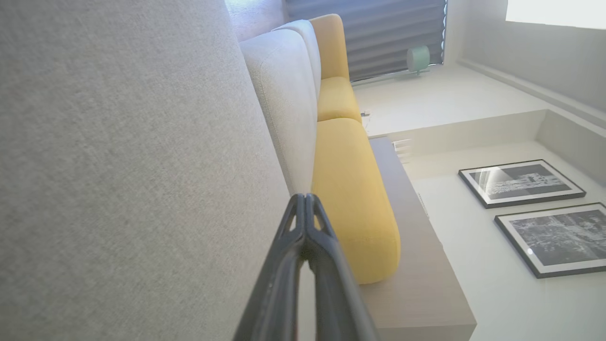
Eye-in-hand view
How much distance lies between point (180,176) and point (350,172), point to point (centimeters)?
99.0
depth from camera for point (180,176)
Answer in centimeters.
18.8
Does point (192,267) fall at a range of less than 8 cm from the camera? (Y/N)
N
